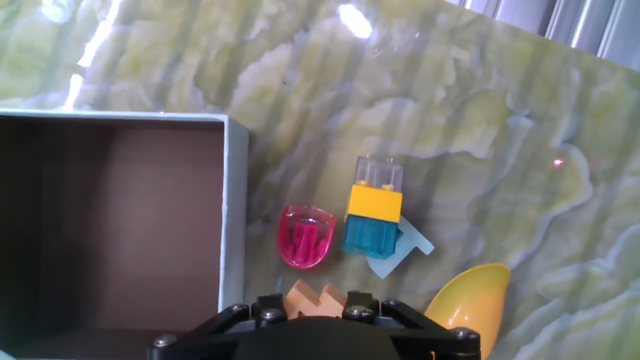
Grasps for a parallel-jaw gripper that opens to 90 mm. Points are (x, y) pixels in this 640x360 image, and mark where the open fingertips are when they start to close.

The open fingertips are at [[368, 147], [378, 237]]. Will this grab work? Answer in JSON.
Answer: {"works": false, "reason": "finger_hits_object"}

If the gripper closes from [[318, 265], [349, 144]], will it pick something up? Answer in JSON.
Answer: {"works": false, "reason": "slips"}

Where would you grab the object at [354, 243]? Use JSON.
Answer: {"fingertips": [[331, 198], [410, 212]]}

